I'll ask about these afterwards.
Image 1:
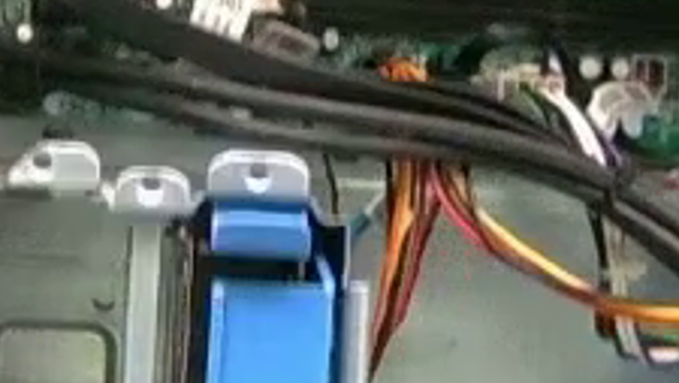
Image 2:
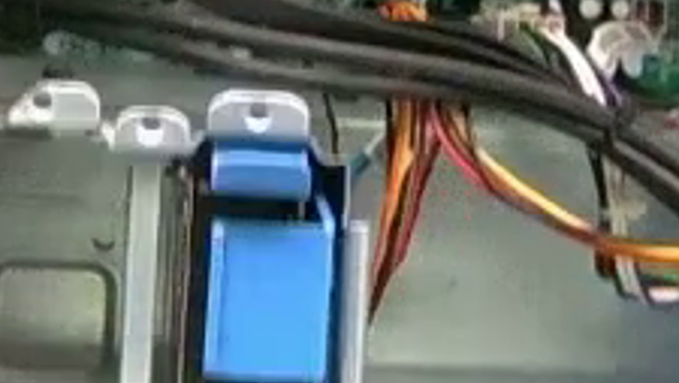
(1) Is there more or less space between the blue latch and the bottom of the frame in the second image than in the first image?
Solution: more
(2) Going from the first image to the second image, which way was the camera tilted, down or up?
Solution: down
